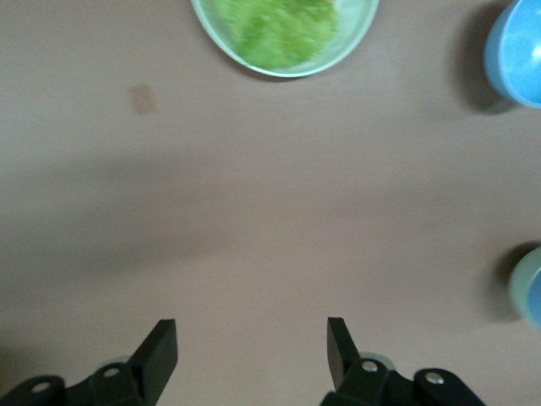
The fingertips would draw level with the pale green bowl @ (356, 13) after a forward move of 22.2 cm.
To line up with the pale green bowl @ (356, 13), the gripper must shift right.
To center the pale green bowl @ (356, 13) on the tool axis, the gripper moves 10.3 cm to the right and 25.9 cm up.
